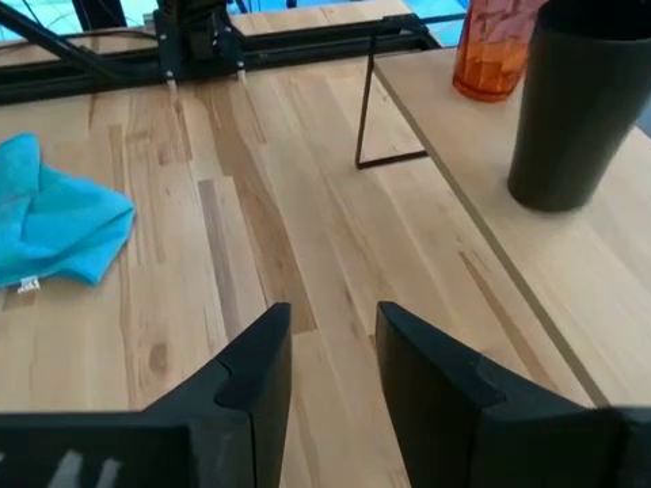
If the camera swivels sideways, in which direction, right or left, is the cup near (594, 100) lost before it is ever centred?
left

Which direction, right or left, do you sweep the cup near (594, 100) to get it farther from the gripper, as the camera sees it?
right

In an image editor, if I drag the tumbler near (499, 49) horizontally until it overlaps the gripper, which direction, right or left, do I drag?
left

